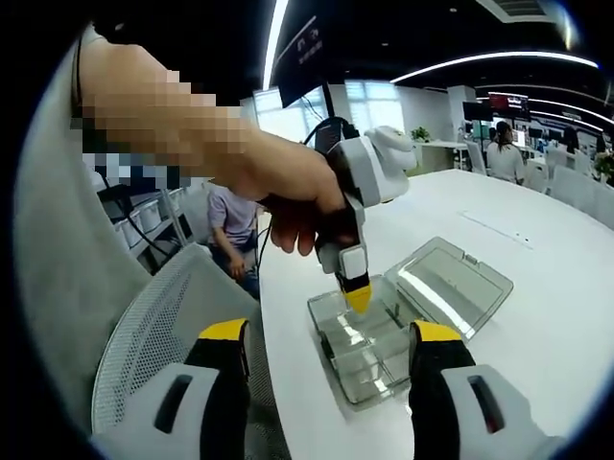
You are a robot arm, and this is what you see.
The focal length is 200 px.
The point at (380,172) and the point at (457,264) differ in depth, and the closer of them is the point at (380,172).
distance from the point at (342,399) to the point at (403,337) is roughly 10.1 centimeters
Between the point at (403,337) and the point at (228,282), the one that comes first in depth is the point at (403,337).
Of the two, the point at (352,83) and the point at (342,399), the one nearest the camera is the point at (342,399).
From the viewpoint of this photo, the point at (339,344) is 24.4 centimeters away.
